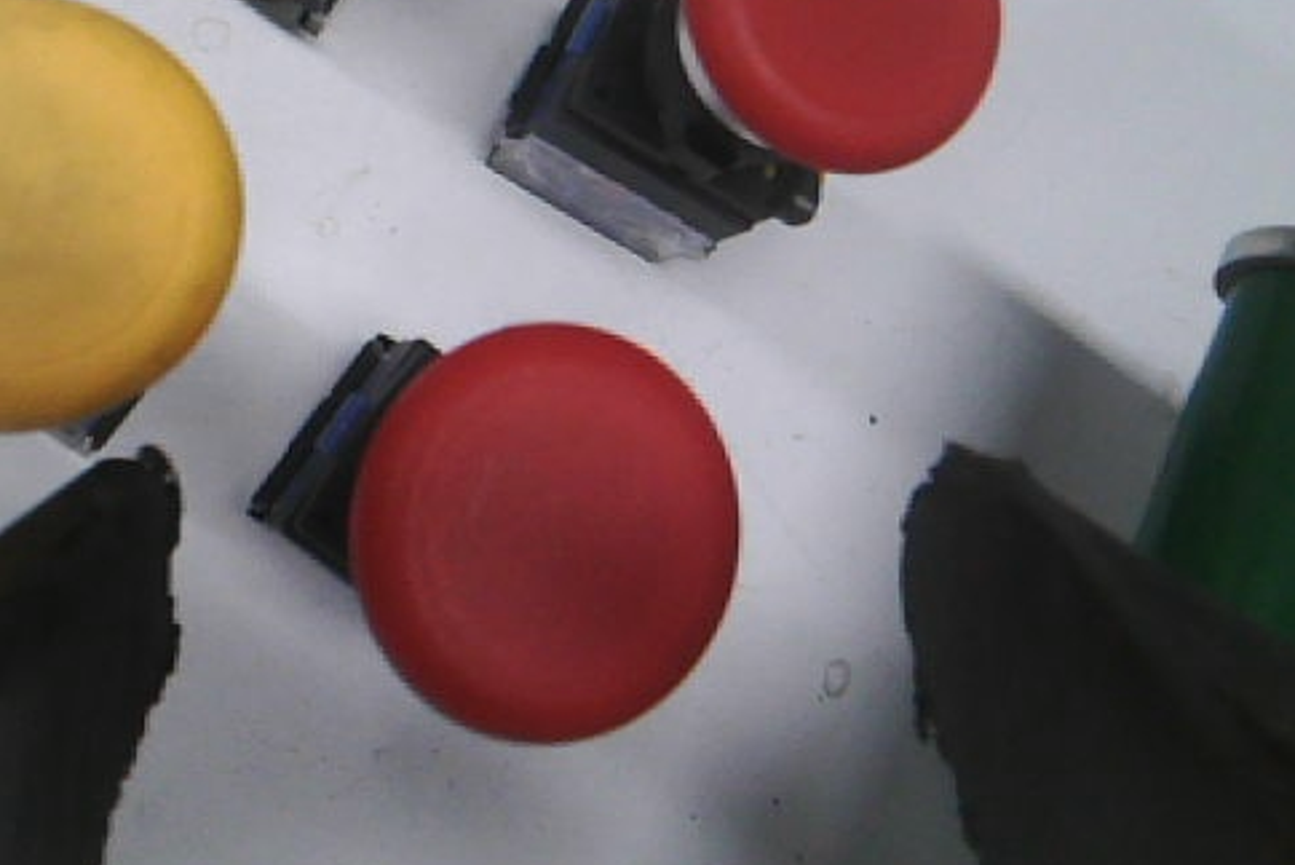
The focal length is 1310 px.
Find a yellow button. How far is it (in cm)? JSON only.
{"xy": [6, 183], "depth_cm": 11.2}
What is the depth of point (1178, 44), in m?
0.254
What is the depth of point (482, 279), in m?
0.203
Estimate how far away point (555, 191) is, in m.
0.201
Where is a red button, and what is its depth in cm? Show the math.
Location: (541, 518)
Edge pixels: (544, 325), (544, 740)
Apparent span = 740 − 325 = 415 px
Physical span ≈ 3.8 cm
Depth = focal length × physical span / apparent span = 1310 × 3.8 / 415 = 12.0 cm
